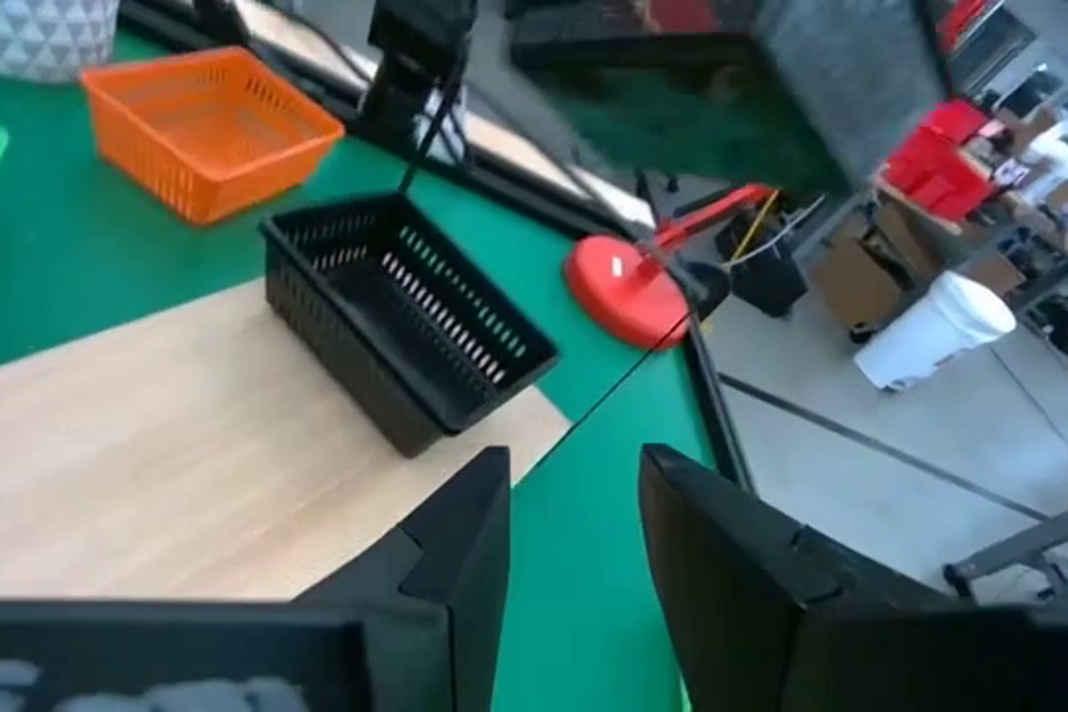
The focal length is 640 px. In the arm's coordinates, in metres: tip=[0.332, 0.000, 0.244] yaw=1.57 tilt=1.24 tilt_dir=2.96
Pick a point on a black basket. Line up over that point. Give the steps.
Black basket: pixel (400, 315)
Going straight down, the gripper lands: below the picture
Error right in the picture ≈ 0.009 m
Error up in the picture ≈ 0.270 m
Picture right, in the arm's axes = (cos(yaw), sin(yaw)) = (cos(1.57), sin(1.57)) = (0.001, 1.000)
Picture up, in the arm's axes = (-sin(yaw), cos(yaw)) = (-1.000, 0.001)
Move = error right · picture right + error up · picture up = 0.009 · (0.001, 1.000) + 0.270 · (-1.000, 0.001) = (-0.270, 0.009) m
New position = tip + move = (0.332, 0.000) + (-0.270, 0.009) = (0.062, 0.009) m
Length of the move = √((-0.270)² + 0.009²) = 0.270 m
Already lined up (within 0.02 m)? 0.270 ≥ 0.02, so no
